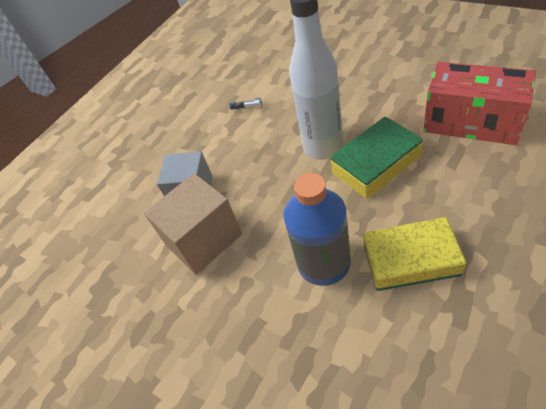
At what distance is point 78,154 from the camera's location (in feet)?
2.482

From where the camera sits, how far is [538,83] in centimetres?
66.3

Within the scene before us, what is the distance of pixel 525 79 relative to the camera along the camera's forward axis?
56.9 cm

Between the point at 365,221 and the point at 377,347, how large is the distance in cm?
16.2

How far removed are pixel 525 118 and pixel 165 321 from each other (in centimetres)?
51.1

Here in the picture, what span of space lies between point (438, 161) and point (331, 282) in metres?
0.233

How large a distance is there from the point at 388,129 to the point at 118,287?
41.7cm

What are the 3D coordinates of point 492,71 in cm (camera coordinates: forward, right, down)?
(58.9, 28.8, -17.5)

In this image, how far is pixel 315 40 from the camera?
1.689ft

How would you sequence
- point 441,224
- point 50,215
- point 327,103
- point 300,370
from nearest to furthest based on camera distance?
point 300,370 < point 441,224 < point 327,103 < point 50,215

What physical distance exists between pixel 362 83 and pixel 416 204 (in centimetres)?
25.7

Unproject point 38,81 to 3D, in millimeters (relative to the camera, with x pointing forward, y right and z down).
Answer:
(2541, -1325, -698)

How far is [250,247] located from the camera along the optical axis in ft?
1.904

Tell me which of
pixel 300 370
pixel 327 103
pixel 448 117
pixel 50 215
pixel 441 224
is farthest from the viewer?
pixel 50 215

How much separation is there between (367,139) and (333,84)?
97mm

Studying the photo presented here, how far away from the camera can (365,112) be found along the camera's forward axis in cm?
69.3

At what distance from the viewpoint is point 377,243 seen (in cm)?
51.6

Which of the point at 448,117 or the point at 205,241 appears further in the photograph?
the point at 448,117

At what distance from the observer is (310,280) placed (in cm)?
52.9

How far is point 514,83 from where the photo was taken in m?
0.568

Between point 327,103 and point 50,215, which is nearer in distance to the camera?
point 327,103

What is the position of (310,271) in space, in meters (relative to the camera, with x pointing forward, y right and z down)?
(0.508, 0.042, 0.076)

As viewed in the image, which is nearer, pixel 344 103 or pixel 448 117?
pixel 448 117
